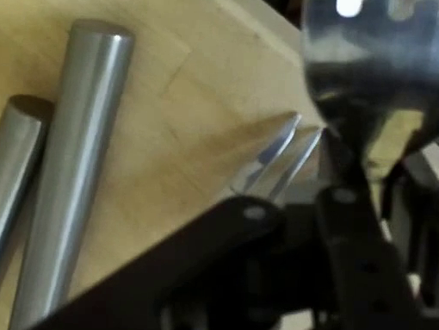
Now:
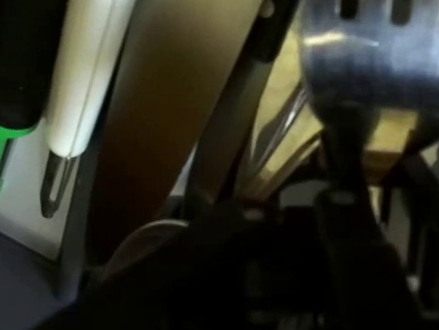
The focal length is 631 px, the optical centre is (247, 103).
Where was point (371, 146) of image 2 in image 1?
moved
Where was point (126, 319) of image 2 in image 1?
on the gripper
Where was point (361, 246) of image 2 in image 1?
on the gripper
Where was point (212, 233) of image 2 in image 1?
on the gripper
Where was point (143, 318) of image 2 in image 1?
on the gripper
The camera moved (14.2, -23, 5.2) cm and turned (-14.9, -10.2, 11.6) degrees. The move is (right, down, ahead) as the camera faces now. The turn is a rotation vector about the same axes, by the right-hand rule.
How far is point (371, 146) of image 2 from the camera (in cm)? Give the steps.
Match in image 1: it moved, so can't triangulate
Depth by eye ~ 15.0 cm
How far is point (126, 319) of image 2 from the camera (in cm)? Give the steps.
Match in image 1: it moves with the camera, so can't triangulate
Depth by eye ~ 9.2 cm
